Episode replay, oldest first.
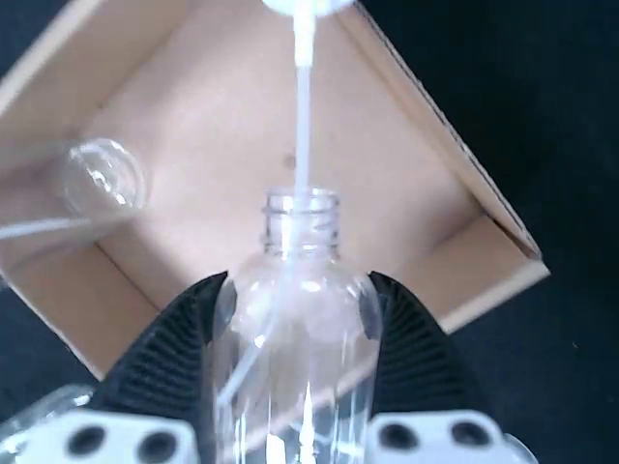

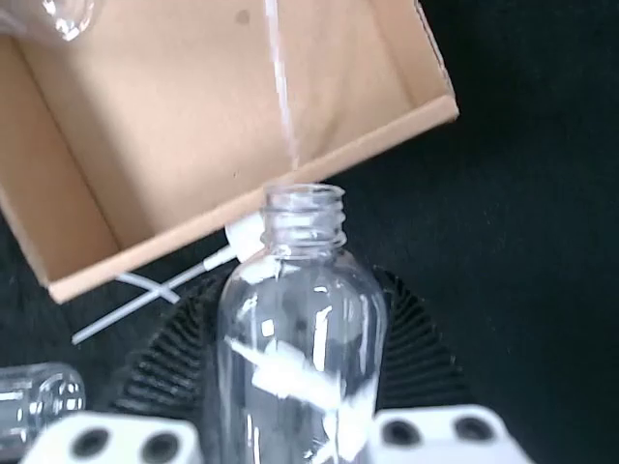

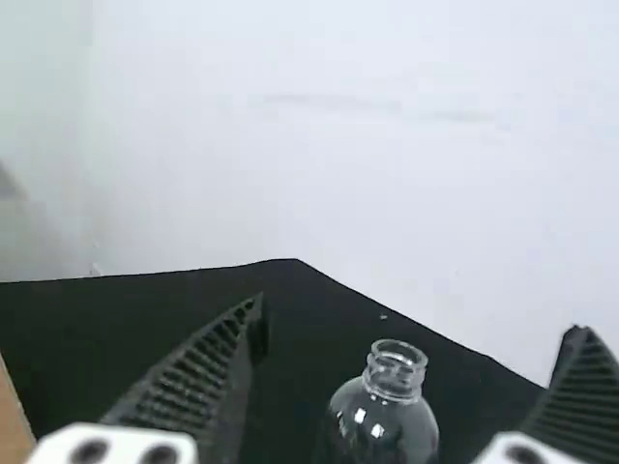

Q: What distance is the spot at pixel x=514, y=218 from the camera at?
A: 42.3 cm
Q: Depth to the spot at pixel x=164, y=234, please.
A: 81.3 cm
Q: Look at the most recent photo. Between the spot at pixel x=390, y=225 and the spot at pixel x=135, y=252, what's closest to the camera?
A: the spot at pixel x=390, y=225
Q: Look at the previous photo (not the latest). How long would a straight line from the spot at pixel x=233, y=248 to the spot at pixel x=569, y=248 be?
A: 14.7 cm
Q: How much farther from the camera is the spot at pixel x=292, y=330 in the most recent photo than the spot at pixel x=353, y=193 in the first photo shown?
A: 18.8 cm
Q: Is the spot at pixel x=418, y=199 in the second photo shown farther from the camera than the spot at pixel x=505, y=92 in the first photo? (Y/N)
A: Y
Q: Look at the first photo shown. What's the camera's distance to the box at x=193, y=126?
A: 18.7 cm
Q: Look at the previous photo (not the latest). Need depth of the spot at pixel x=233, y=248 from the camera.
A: 19.8 cm
